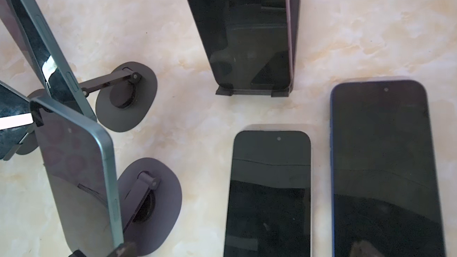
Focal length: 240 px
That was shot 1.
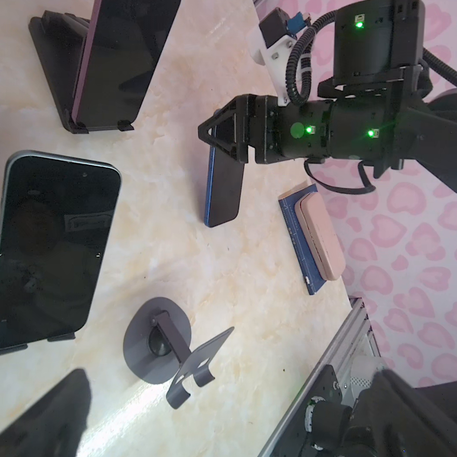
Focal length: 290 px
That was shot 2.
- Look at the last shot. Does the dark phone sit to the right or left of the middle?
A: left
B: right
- A
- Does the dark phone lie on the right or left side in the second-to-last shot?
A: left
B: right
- B
